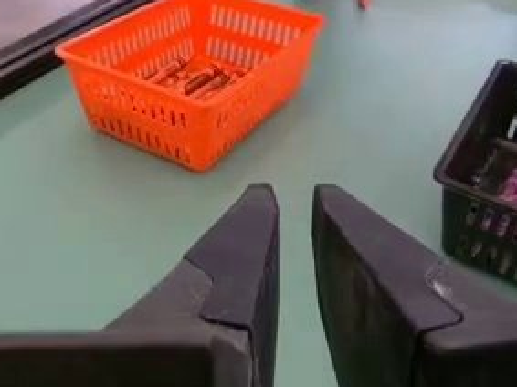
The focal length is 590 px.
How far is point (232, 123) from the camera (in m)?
0.360
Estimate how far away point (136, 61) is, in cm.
42.7
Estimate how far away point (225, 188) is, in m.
0.345
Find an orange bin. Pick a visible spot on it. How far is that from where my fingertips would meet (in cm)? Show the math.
Where the fingertips would meet: at (294, 214), depth ≈ 11.0 cm
Orange bin: at (207, 26), depth ≈ 47.3 cm
Ahead = object depth − fingertip depth = 47.3 − 11.0 = 36.3 cm
Right of the fingertips ≈ -3.6 cm
Down from the fingertips ≈ -8.6 cm
Total distance = √(ahead² + right² + down²) = √(36.3² + (-3.6)² + (-8.6)²) = 37.5 cm
